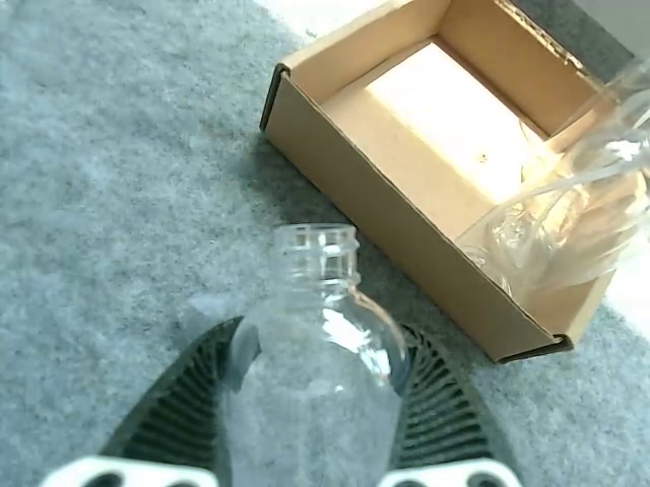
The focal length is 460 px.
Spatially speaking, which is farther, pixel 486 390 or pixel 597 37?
pixel 597 37

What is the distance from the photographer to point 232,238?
0.184 meters

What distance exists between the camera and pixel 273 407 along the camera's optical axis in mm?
100

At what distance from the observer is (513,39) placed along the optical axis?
0.262 metres

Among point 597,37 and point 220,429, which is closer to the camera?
point 220,429

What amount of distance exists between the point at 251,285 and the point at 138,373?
0.162ft

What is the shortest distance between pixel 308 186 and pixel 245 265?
0.049 meters

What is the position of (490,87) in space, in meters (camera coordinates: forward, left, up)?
(0.281, -0.094, 0.096)

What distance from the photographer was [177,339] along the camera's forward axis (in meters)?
0.161

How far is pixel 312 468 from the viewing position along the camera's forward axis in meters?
0.103

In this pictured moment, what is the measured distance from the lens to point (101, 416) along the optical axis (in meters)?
0.144

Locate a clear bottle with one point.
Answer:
[314, 355]

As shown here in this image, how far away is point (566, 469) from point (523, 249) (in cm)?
9.8

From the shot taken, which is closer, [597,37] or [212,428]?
[212,428]

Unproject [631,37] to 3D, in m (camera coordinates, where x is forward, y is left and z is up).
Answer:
(0.361, -0.234, 0.164)

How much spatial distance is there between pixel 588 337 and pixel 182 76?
0.752 ft

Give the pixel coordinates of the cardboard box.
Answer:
[407, 193]

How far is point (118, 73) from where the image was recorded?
0.201 metres

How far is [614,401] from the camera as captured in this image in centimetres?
21.2
